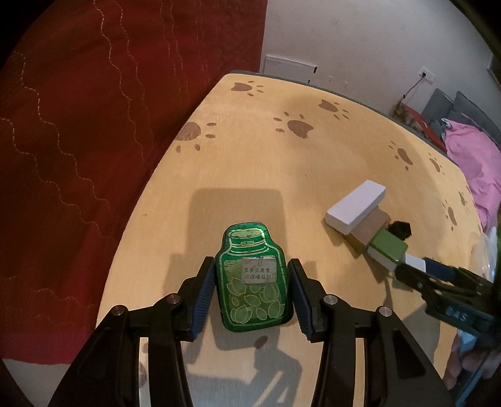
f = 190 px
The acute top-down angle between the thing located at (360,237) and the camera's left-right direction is 35°.
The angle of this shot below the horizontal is 60°.
